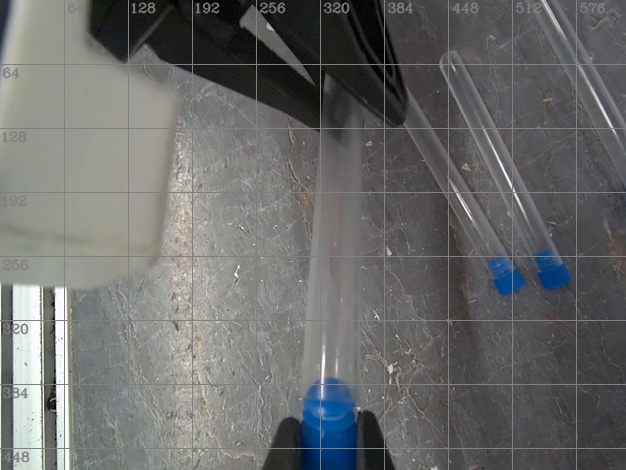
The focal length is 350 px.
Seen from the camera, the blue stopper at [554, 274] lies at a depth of 216 millimetres.
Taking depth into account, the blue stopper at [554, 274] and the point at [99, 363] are 303 millimetres apart.
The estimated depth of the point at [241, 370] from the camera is 230 millimetres.
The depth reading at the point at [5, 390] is 240 millimetres.
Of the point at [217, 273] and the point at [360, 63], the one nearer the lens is the point at [360, 63].
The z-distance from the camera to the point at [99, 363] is 236 millimetres.
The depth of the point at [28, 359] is 240 millimetres.
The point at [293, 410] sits 225 millimetres from the camera.
